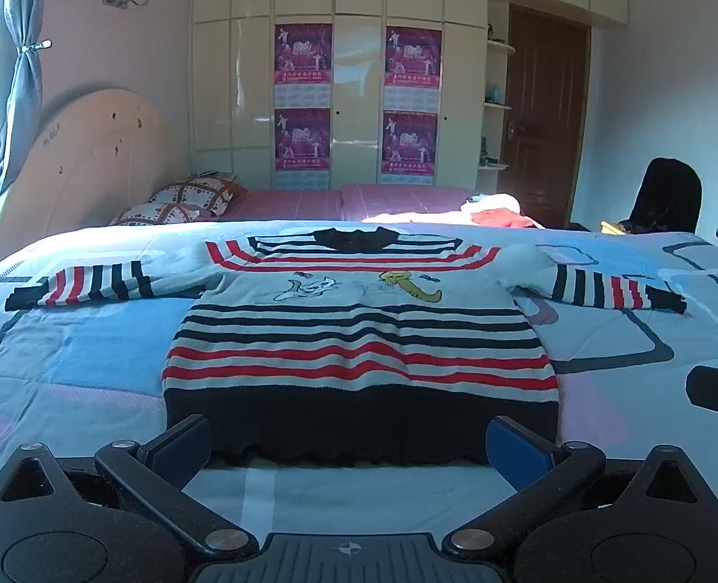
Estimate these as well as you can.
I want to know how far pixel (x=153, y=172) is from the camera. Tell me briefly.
In camera coordinates, pixel (x=153, y=172) has a depth of 2.01 m.
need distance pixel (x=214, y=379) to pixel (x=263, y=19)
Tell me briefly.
The estimated distance from pixel (x=263, y=19) to pixel (x=214, y=379) is 2.85 m.
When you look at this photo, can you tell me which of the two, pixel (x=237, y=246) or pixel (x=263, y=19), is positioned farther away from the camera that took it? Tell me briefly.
Of the pair pixel (x=237, y=246) and pixel (x=263, y=19), the one farther out is pixel (x=263, y=19).
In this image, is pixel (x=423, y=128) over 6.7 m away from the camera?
No.
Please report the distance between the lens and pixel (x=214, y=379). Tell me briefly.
The estimated depth of pixel (x=214, y=379) from the camera is 0.39 m.
